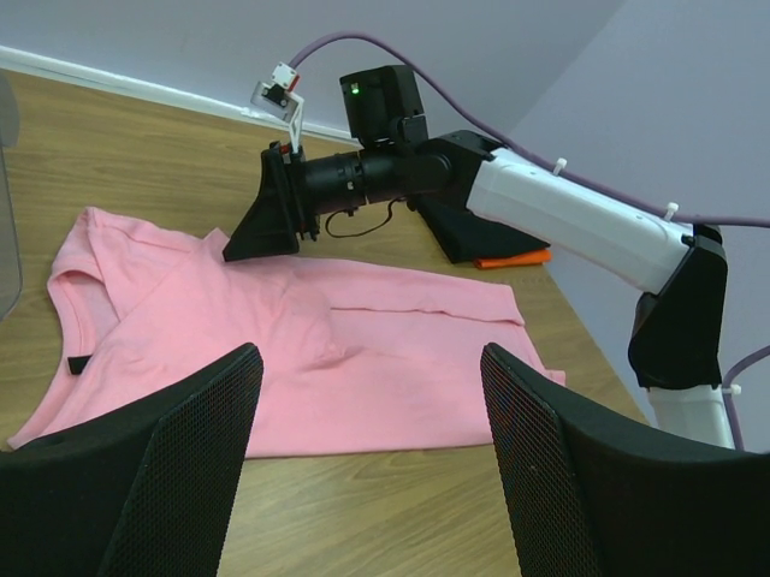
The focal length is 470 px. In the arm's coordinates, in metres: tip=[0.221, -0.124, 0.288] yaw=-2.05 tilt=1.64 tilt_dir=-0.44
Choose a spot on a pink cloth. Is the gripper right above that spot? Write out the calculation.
Pink cloth: at (369, 348)
Spot straight below the gripper: (174, 558)
Error right in the picture ≈ 0.149 m
Error up in the picture ≈ 0.241 m
Picture right, in the arm's axes = (cos(yaw), sin(yaw)) = (cos(-2.05), sin(-2.05)) = (-0.461, -0.887)
Picture up, in the arm's axes = (-sin(yaw), cos(yaw)) = (0.887, -0.461)
Move = error right × picture right + error up × picture up = 0.149 × (-0.461, -0.887) + 0.241 × (0.887, -0.461) = (0.145, -0.243) m
New position = tip + move = (0.221, -0.124) + (0.145, -0.243) = (0.366, -0.367) m
Length of the move = √(0.145² + (-0.243)²) = 0.283 m
Lined up (within 0.02 m)? 0.283 ≥ 0.02, so no
